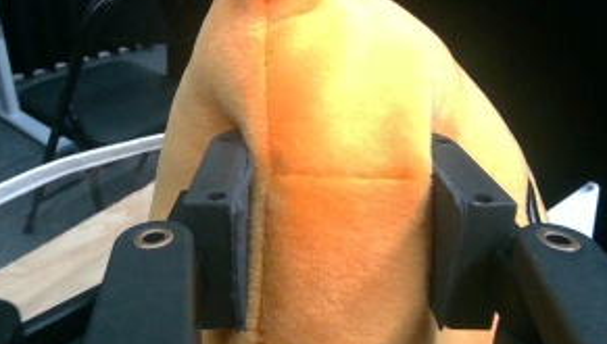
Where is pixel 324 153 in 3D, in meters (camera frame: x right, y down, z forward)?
(0.004, -0.004, 0.090)

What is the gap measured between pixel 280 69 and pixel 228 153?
0.020 meters

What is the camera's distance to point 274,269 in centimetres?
8.7

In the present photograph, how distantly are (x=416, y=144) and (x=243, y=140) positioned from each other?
0.036 meters

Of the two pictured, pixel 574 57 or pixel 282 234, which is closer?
pixel 282 234

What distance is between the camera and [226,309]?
8.2 cm

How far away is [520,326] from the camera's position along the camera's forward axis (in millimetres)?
74

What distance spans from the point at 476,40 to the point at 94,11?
2.959 feet

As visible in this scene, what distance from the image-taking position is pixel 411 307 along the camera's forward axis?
89 millimetres

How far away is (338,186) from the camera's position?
89 mm

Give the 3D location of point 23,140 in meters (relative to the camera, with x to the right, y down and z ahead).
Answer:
(-1.049, -0.117, 1.651)

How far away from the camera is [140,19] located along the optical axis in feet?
2.906

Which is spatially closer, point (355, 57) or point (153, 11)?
point (355, 57)

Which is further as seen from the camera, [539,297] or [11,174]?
[11,174]

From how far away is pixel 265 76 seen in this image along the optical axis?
0.306ft

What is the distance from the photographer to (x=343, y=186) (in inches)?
3.49

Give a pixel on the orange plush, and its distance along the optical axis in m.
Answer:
(336, 190), 0.089 m
